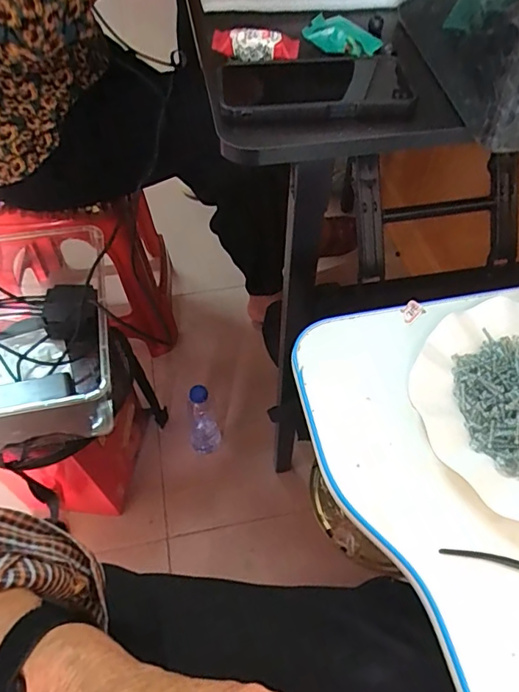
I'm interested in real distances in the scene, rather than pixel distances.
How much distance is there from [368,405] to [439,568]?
119mm

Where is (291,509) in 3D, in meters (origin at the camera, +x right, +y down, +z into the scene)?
(0.062, 0.320, 0.967)

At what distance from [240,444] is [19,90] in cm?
74.3

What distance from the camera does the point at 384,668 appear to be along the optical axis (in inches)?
14.99

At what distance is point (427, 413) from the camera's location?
35.0 cm

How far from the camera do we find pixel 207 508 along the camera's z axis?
3.243 feet

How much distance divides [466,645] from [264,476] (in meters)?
0.744

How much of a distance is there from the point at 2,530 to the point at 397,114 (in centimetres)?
42.4

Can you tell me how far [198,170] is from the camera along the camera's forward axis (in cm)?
81.5

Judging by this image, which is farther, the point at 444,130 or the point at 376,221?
the point at 376,221

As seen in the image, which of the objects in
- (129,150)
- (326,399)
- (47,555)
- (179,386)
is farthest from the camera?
(179,386)

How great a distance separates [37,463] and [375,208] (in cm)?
56.2

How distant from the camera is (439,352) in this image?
0.378 metres

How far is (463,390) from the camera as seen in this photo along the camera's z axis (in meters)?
0.361

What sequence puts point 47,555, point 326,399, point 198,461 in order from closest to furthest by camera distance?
point 47,555 → point 326,399 → point 198,461

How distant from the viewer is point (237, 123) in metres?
0.411

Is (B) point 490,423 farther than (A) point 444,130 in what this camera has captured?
No

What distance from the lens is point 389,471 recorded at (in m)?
0.346

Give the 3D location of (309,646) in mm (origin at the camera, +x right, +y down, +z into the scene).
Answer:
(40, 241, 397)

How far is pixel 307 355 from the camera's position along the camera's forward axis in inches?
15.79

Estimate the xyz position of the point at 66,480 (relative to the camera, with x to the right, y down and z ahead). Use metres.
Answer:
(-0.337, 0.236, 0.866)

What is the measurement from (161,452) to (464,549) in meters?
0.819

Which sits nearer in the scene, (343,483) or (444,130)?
(343,483)
